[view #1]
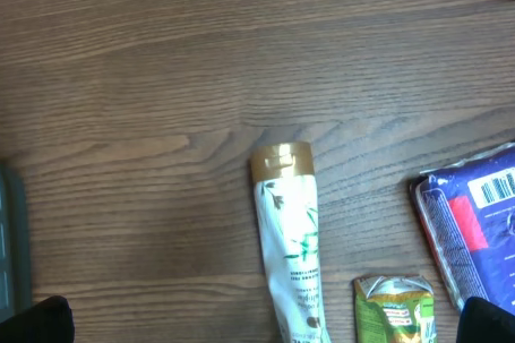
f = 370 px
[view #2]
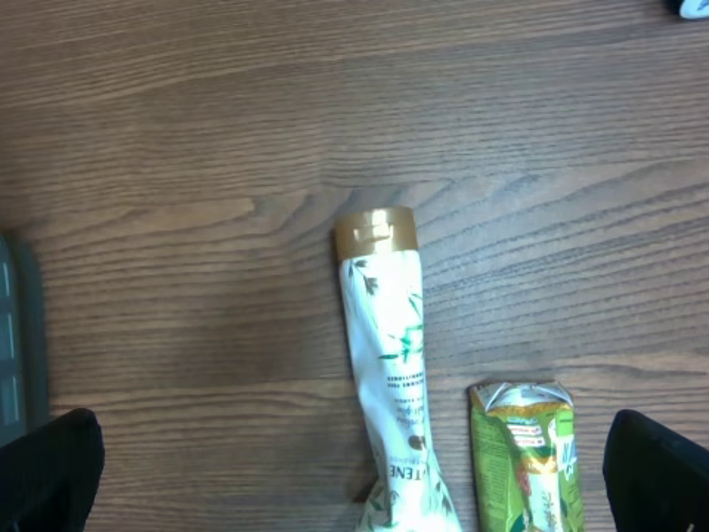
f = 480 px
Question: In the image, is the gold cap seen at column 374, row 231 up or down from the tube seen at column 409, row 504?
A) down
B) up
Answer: B

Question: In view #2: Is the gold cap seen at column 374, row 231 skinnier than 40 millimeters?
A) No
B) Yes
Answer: B

